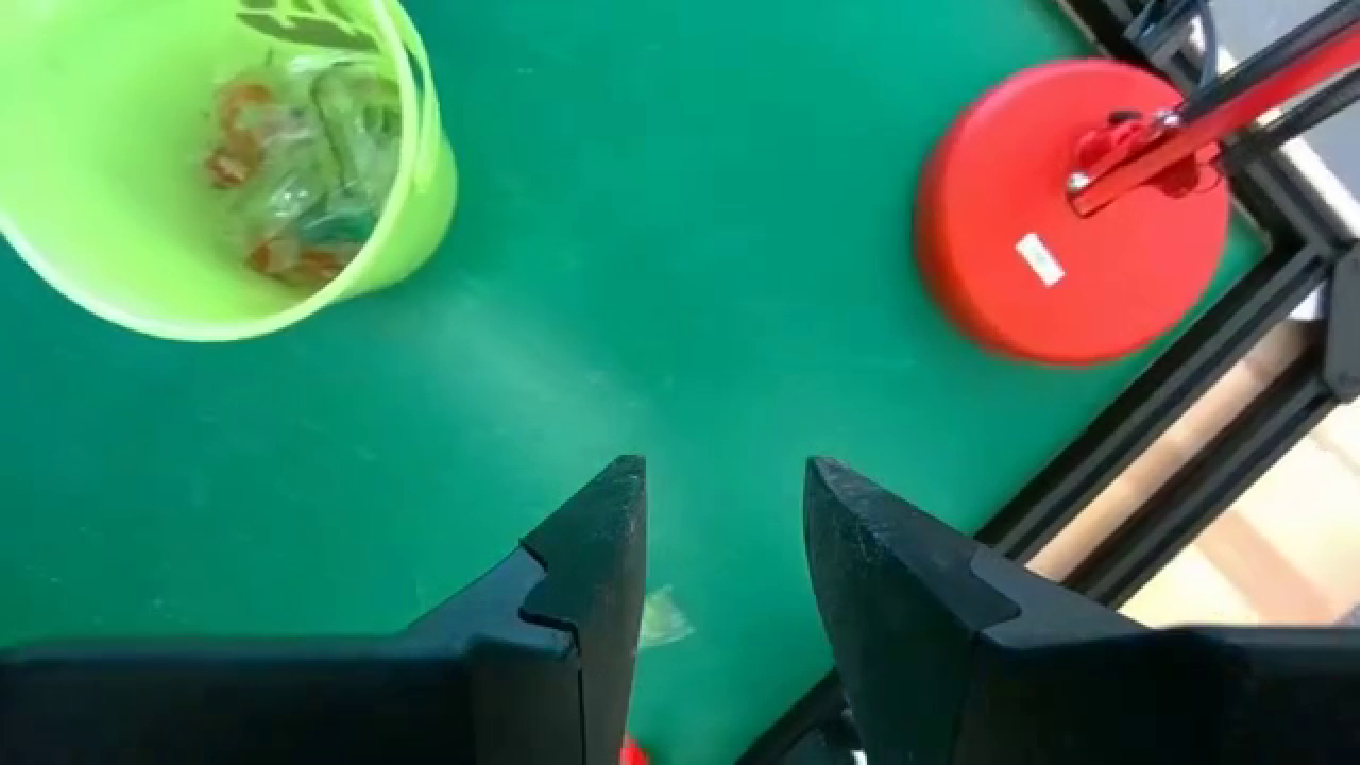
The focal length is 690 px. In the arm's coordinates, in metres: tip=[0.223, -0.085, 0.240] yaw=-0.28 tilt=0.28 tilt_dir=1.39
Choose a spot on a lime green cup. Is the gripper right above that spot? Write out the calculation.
Lime green cup: pixel (115, 64)
Spot straight below the gripper: (710, 376)
Offset right in the image ≈ -0.216 m
Offset up in the image ≈ 0.120 m
Image right, in the arm's axes = (cos(yaw), sin(yaw)) = (cos(-0.28), sin(-0.28)) = (0.961, -0.276)
Image up, in the arm's axes = (-sin(yaw), cos(yaw)) = (0.276, 0.961)
Move = offset right × image right + offset up × image up = -0.216 × (0.961, -0.276) + 0.120 × (0.276, 0.961) = (-0.174, 0.175) m
Target = tip + move = (0.223, -0.085) + (-0.174, 0.175) = (0.049, 0.090) m
Distance to move = √((-0.174)² + 0.175²) = 0.247 m
Lined up (within 0.02 m)? 0.247 ≥ 0.02, so no
